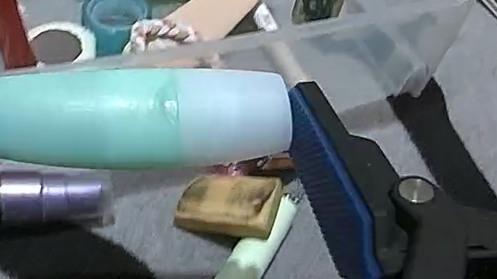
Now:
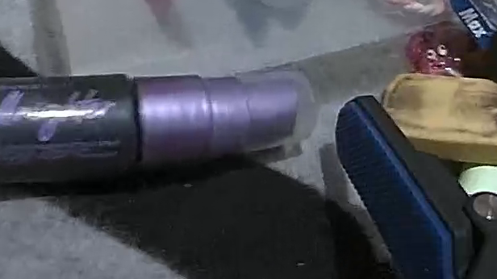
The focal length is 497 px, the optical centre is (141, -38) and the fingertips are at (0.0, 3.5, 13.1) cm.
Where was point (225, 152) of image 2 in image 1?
[57, 219]
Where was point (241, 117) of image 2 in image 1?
[61, 199]
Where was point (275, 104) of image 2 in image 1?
[84, 192]
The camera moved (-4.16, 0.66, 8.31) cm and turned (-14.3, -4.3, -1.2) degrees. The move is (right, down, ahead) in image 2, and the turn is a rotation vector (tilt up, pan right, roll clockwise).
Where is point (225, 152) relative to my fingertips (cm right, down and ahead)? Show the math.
Match in image 1: (57, 219)
Lens distortion: too large to triangulate
Depth ≈ 11.2 cm
Right of the camera ≈ 2.0 cm
Down from the camera ≈ 4.6 cm
Offset = (right, down, depth) − fingertips = (2.0, 4.6, 11.2) − (0.0, 3.5, 13.1) = (2.0, 1.1, -1.9) cm
Between the fingers? maybe
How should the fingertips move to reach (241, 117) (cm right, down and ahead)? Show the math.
Match in image 1: (61, 199)
Lens distortion: too large to triangulate
Depth ≈ 11.1 cm
Right of the camera ≈ 2.4 cm
Down from the camera ≈ 3.6 cm
Offset = (right, down, depth) − fingertips = (2.4, 3.6, 11.1) − (0.0, 3.5, 13.1) = (2.4, 0.1, -2.0) cm
Between the fingers? maybe
